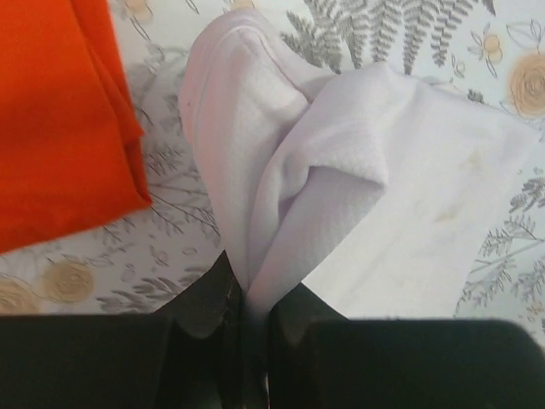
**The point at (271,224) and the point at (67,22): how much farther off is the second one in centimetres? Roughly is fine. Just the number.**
8

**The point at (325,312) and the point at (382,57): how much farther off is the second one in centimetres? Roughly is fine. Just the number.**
15

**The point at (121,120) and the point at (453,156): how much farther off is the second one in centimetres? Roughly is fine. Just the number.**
3

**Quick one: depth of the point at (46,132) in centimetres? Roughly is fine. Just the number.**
19

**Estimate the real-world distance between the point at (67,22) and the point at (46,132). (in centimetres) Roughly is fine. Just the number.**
5

